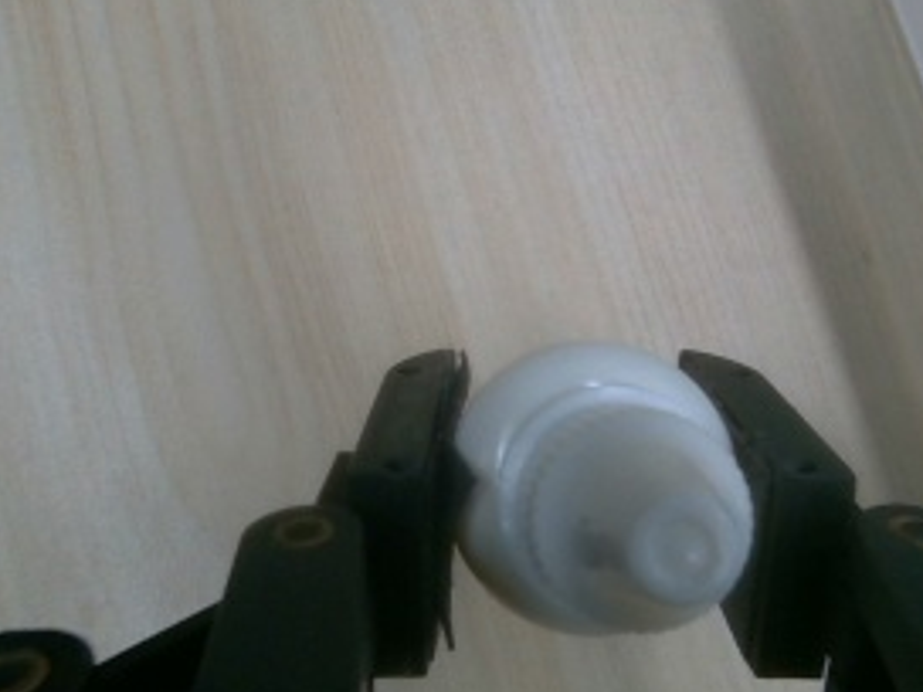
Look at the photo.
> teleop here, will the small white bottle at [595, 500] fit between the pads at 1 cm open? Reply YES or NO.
NO.
